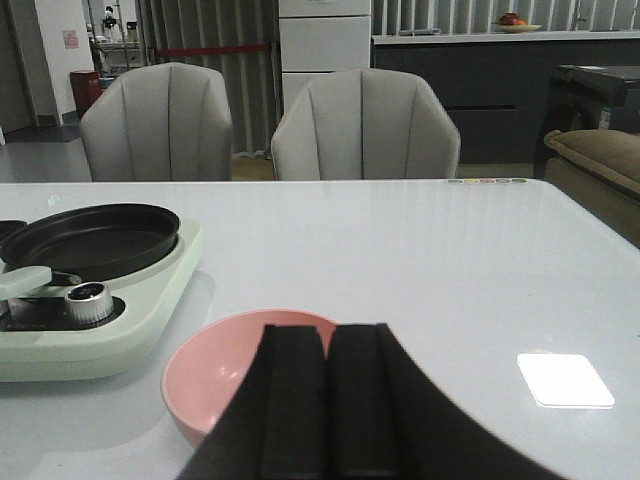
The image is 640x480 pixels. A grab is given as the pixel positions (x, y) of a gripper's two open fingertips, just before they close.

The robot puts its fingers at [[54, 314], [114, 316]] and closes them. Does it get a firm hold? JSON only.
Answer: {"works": true}

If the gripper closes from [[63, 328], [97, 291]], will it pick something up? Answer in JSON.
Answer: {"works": true}

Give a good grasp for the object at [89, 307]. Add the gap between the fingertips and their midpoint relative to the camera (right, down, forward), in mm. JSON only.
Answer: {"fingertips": [[50, 318], [127, 300]], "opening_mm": 55, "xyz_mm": [-179, 64, 392]}

